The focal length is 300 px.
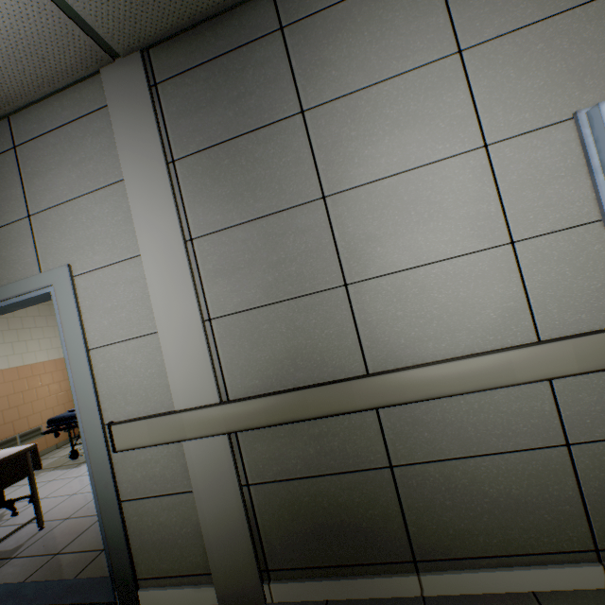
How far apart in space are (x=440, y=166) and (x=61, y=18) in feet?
6.83

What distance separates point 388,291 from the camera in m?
1.57

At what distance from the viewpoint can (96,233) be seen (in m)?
1.93

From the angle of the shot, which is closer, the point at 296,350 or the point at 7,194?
the point at 296,350

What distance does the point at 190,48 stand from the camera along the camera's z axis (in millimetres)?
1784

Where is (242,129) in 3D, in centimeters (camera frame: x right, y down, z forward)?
(-34, -99, 172)

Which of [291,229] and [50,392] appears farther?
[50,392]

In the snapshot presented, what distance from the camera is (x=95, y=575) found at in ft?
7.38

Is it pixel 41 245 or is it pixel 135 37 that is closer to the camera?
pixel 135 37

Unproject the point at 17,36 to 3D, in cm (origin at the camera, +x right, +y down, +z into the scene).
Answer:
(-150, -140, 159)

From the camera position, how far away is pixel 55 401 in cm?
653

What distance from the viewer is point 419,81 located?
1526mm

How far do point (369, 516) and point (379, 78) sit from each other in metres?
2.29

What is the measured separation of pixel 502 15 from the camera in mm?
1447

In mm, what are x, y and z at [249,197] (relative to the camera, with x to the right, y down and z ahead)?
(-303, -599, 1719)

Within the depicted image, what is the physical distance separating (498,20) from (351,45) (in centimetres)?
70

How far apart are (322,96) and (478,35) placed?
787 mm

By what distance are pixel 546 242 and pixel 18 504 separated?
20.2ft

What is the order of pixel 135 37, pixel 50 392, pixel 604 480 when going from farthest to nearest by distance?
pixel 50 392, pixel 135 37, pixel 604 480

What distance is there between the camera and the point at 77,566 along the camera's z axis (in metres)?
2.40

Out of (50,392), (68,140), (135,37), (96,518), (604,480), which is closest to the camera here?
(604,480)

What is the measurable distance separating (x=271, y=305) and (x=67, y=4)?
1.82 m

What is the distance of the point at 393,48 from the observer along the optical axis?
1.55m
